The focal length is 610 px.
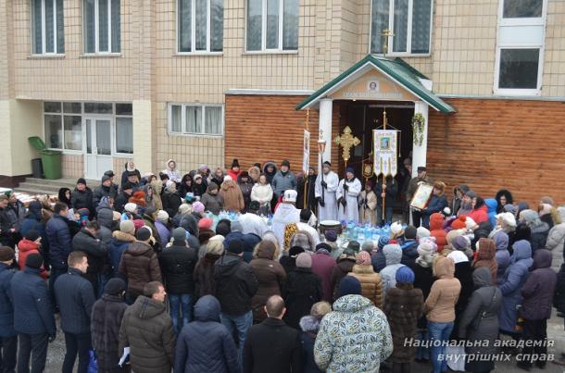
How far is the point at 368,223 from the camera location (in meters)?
11.3

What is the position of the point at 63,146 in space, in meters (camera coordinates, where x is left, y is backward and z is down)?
(7.61, -21.28, -1.38)

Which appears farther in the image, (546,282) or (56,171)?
(56,171)

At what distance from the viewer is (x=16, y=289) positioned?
287 inches

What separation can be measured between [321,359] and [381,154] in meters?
8.18

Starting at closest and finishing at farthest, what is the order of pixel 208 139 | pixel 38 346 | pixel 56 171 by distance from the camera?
pixel 38 346
pixel 208 139
pixel 56 171

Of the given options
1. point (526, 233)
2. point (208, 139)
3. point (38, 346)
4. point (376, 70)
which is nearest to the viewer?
point (38, 346)

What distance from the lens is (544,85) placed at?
44.4 feet

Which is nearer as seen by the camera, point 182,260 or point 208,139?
point 182,260

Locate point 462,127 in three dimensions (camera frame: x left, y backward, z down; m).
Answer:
(-4.18, -14.21, -1.37)

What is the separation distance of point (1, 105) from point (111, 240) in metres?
14.1

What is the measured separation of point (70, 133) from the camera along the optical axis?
2112 cm

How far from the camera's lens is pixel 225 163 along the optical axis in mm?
17031

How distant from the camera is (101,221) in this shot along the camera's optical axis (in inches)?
384

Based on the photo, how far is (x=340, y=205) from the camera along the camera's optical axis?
1368 centimetres

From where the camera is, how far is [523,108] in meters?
13.7

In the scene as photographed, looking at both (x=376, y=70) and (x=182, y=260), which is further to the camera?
(x=376, y=70)

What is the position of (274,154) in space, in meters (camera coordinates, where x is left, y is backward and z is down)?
(0.21, -16.36, -0.87)

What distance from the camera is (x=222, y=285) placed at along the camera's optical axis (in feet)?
24.1

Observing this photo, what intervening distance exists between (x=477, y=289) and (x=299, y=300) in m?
2.24

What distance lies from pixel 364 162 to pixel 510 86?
4.22 metres

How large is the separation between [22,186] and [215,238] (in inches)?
582

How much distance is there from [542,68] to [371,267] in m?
8.69
